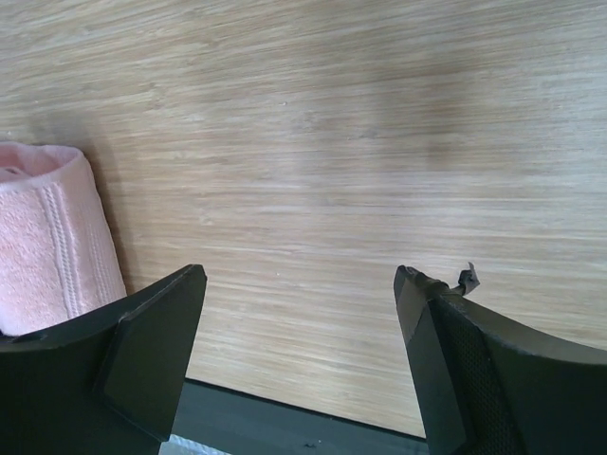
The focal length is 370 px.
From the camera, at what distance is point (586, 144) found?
0.163 m

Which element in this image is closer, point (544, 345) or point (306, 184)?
point (544, 345)

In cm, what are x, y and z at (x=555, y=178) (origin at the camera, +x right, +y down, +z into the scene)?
(11.8, -2.3, 17.4)

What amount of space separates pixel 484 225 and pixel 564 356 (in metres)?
0.145

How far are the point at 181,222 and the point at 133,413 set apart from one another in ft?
0.665

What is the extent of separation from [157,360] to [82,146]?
0.242 metres

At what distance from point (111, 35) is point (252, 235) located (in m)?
0.154

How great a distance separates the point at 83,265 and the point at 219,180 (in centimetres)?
12.8

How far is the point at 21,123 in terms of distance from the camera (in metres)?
0.299

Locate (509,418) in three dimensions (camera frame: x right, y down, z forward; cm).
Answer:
(4.0, 3.7, 7.1)

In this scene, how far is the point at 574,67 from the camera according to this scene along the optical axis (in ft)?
0.499

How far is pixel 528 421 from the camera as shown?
0.065 metres

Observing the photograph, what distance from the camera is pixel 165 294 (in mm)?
111

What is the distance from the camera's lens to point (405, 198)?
20.7 centimetres

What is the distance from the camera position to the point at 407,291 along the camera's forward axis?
0.435 ft

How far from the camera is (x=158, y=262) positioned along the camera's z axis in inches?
12.40

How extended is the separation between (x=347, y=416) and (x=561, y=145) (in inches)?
10.33

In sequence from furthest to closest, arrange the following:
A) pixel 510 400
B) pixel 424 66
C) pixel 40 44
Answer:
1. pixel 40 44
2. pixel 424 66
3. pixel 510 400

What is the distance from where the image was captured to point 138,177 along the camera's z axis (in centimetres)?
27.7

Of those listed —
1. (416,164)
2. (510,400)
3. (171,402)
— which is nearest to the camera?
(510,400)

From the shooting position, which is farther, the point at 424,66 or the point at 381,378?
the point at 381,378

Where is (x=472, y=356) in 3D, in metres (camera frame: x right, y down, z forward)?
(0.039, 0.030, 0.086)

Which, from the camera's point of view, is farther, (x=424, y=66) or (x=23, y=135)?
(x=23, y=135)
